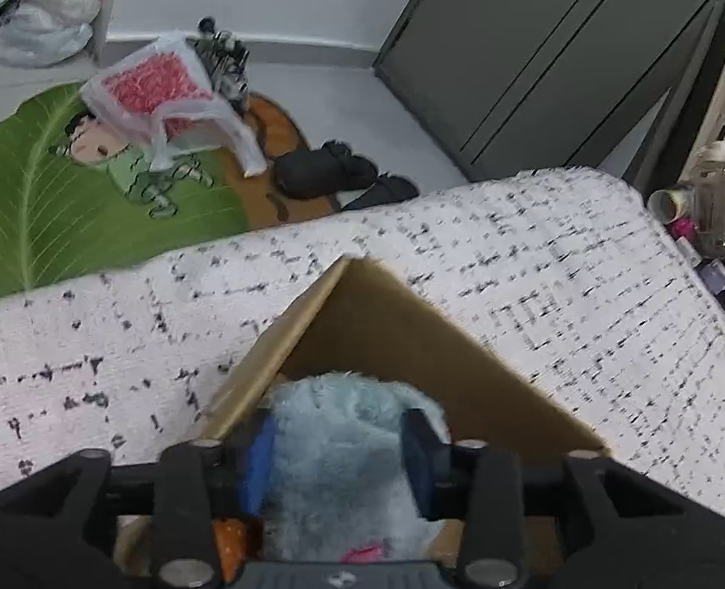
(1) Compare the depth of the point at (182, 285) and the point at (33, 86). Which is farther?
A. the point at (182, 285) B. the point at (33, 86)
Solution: B
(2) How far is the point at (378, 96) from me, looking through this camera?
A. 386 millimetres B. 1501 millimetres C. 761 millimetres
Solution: B
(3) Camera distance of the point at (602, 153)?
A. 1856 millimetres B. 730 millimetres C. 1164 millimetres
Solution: C
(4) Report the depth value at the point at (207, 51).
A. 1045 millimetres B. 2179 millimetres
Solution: A
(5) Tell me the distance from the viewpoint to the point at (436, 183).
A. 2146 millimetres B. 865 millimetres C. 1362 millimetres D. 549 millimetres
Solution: C
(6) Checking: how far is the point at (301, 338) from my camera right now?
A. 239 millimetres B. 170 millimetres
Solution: A
